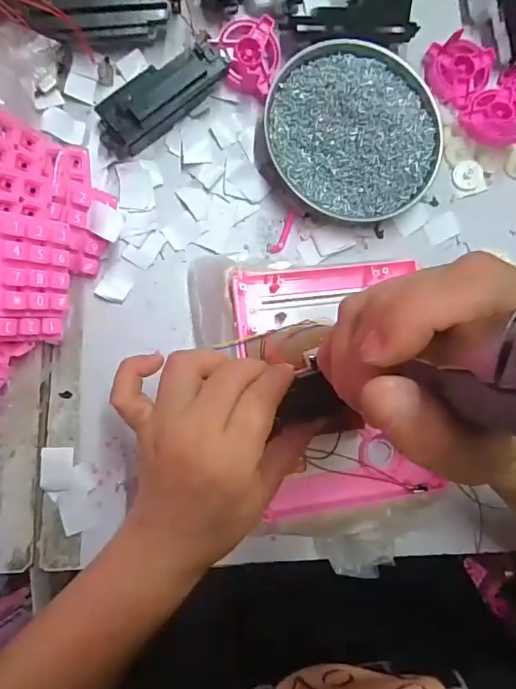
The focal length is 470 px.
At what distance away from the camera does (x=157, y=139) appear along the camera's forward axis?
350mm

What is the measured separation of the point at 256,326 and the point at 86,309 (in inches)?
4.83

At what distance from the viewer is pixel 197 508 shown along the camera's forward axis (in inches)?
9.73

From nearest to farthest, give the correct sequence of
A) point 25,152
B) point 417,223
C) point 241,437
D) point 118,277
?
point 241,437 → point 25,152 → point 118,277 → point 417,223

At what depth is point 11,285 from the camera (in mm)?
269

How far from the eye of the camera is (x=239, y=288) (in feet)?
1.027

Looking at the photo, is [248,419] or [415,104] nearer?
[248,419]

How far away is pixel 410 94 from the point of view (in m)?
0.361

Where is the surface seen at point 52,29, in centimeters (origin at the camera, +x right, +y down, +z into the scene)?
(-14.1, -21.6, 32.2)

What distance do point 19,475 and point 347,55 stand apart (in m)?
0.385

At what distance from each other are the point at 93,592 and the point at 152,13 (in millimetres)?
386

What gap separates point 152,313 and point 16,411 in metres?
0.111

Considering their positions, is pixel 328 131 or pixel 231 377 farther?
pixel 328 131

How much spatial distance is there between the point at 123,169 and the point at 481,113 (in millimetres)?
282

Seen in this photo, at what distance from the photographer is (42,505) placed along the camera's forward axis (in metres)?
0.322

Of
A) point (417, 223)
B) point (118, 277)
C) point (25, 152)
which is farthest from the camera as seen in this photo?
point (417, 223)

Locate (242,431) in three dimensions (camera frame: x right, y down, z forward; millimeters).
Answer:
(-8, 44, 241)

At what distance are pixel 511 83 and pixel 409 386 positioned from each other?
36.8 cm

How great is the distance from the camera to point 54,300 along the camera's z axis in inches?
11.30

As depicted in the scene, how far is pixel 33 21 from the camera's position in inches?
12.27

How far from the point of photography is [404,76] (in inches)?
14.42

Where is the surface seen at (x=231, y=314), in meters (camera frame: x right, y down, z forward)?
(-0.018, -0.020, 0.314)

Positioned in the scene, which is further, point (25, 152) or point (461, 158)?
point (461, 158)
